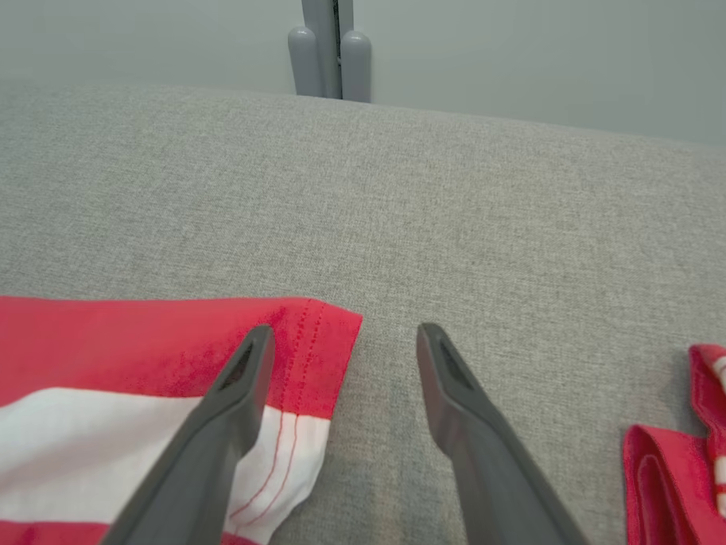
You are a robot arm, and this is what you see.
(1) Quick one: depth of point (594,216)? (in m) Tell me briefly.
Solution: Seen from the camera, point (594,216) lies at a depth of 0.204 metres.
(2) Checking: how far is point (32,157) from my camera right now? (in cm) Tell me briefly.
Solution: Relative to the camera, point (32,157) sits at a depth of 22.6 centimetres.
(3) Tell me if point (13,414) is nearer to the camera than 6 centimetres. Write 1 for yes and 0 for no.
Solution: 0
